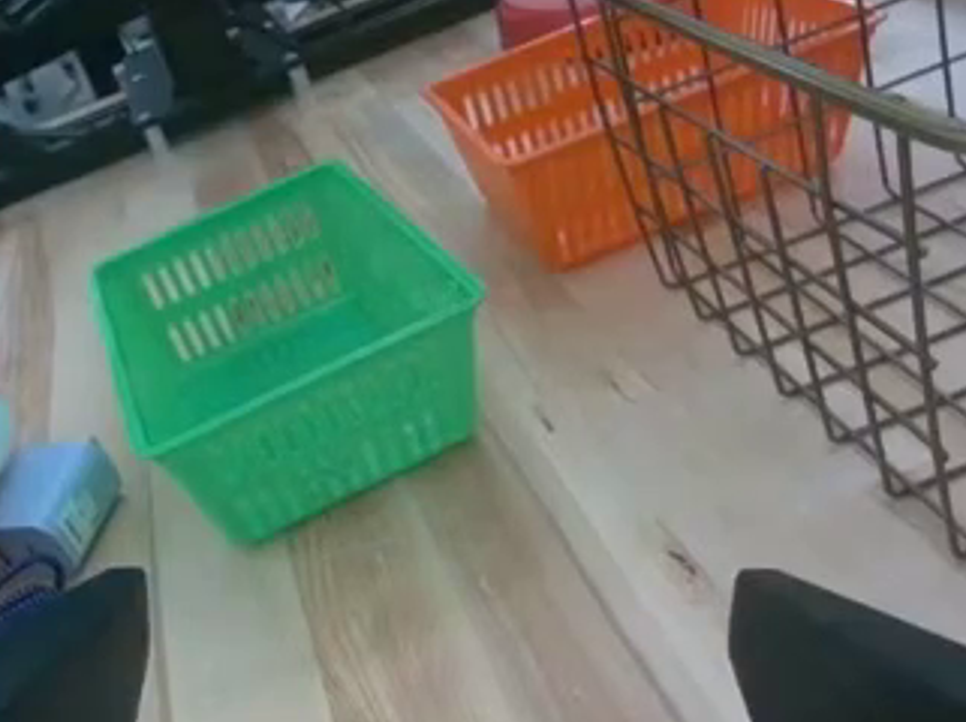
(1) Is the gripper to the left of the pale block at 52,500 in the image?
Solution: no
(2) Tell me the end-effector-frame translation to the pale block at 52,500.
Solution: 112 millimeters left, 81 millimeters down, 206 millimeters forward
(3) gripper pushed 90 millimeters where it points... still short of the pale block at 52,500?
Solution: yes
